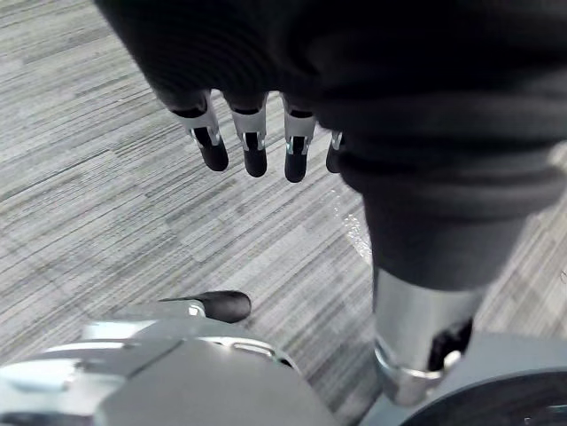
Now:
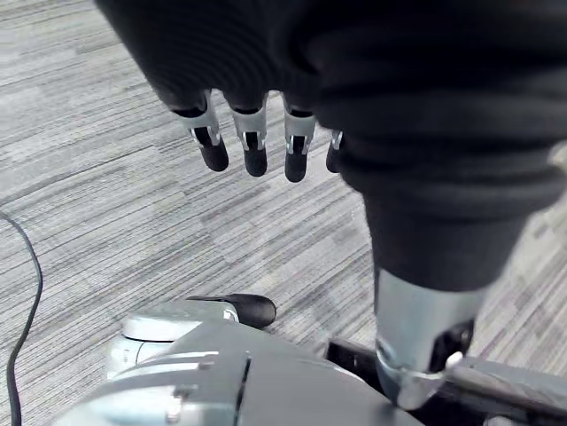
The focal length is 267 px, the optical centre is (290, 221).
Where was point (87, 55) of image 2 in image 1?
[35, 64]
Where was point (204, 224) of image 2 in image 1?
[169, 226]
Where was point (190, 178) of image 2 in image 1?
[150, 180]
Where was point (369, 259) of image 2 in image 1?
[343, 244]
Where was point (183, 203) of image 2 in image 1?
[146, 206]
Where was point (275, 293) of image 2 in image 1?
[249, 287]
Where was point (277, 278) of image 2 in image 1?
[250, 271]
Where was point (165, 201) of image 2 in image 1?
[126, 205]
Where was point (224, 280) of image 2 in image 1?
[195, 279]
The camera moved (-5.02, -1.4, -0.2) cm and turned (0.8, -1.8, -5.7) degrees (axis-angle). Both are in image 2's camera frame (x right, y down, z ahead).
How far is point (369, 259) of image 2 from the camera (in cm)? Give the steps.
Same point in image 1: (343, 244)
Lens distortion: small
Without the rotation = (343, 244) rotated by (-0.8, 1.8, 5.7) degrees = (349, 254)
Disparity in x = 349 - 369 = -20 px
Pixels from centre = 349 - 290 = 59 px
Depth = (focal length * move right - pixels from centre * move ahead) / disparity = (267 * (-5.02) - 59 * (-0.2)) / (-20) = (-1340.34 - (-11.8)) / (-20) = -1328.54 / (-20) = 66.4 cm
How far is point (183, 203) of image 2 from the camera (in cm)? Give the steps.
Same point in image 1: (146, 206)
Lens distortion: small
Without the rotation = (146, 206) rotated by (-0.8, 1.8, 5.7) degrees = (159, 196)
Disparity in x = 159 - 183 = -24 px
Pixels from centre = 159 - 290 = -131 px
Depth = (focal length * move right - pixels from centre * move ahead) / disparity = (267 * (-5.02) - (-131) * (-0.2)) / (-24) = (-1340.34 - 26.2) / (-24) = -1366.54 / (-24) = 56.9 cm
